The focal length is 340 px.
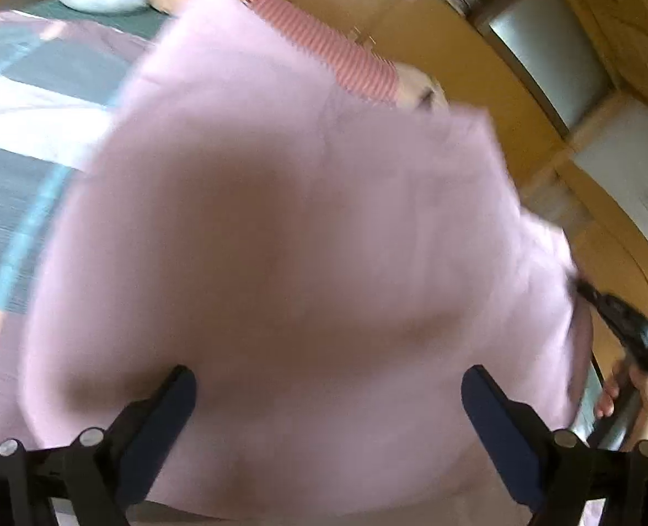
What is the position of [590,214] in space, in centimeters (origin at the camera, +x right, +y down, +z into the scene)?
(111.2, -21.3, 108.6)

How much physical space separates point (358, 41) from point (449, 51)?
334 mm

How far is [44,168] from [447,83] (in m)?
1.259

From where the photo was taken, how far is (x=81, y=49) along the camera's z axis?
0.361 metres

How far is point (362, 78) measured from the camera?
0.831m

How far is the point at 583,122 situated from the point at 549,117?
23.3cm

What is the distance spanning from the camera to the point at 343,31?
932mm

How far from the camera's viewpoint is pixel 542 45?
95.2 centimetres

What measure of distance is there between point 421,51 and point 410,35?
7.5 cm

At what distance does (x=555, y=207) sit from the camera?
49.68 inches

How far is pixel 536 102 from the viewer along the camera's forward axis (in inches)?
44.04

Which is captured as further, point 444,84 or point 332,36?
point 444,84

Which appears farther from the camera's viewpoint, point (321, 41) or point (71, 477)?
point (321, 41)

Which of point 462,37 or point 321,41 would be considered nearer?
point 321,41

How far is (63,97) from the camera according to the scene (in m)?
0.288

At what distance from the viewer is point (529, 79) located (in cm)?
107.4

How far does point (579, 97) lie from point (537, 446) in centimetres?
173.5

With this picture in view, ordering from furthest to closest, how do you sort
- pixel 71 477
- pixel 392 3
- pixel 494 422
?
pixel 392 3 → pixel 494 422 → pixel 71 477

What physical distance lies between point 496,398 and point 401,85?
969 millimetres

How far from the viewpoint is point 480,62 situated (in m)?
1.010

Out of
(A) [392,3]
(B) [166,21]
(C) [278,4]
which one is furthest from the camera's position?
(A) [392,3]

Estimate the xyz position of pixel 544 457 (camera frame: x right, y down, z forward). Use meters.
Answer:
(0.053, 0.046, 0.058)

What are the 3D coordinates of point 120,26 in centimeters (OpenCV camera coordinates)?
(-41.6, -48.8, 47.2)
